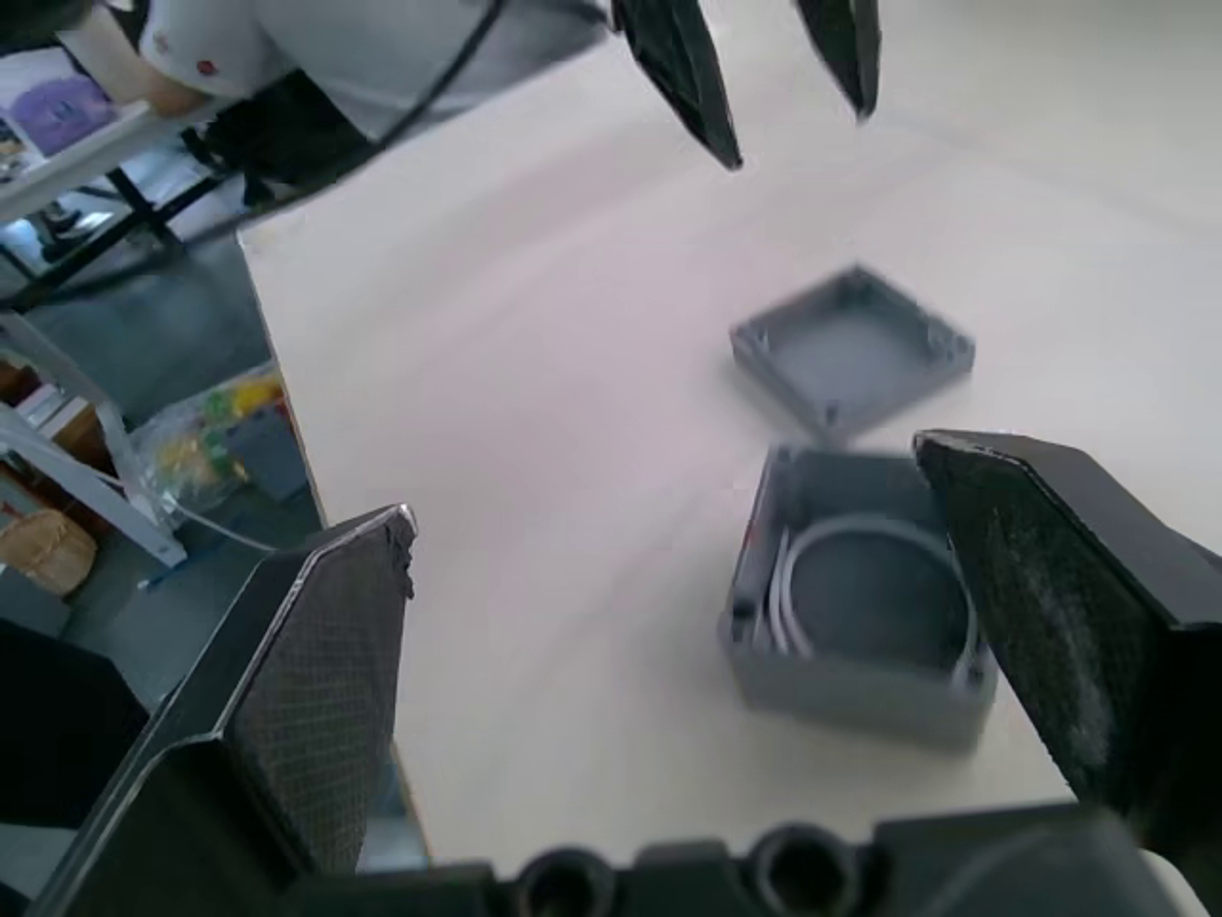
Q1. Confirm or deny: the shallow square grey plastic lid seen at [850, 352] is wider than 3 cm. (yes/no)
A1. Yes.

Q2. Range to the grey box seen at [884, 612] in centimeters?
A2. It's 23.0 cm away.

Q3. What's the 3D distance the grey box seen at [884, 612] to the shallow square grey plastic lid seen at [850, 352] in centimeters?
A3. They're about 12.9 cm apart.

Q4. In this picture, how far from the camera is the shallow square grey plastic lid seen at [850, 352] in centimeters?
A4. It's 31.9 cm away.

